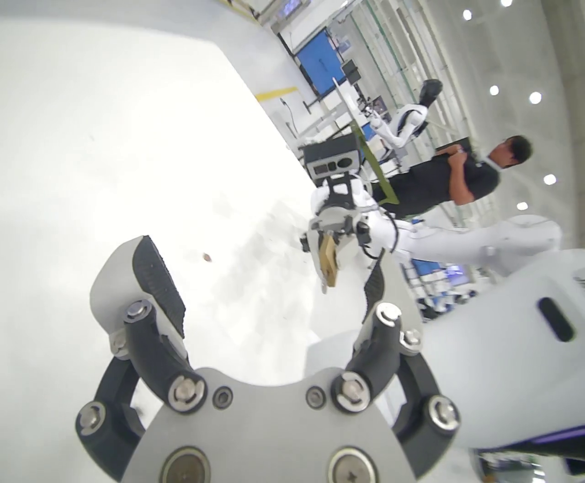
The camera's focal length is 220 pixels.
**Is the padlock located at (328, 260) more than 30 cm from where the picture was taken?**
nope

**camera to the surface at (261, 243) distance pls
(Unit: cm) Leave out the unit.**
40.2

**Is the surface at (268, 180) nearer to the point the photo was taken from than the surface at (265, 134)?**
yep

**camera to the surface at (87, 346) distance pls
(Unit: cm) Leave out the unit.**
16.2

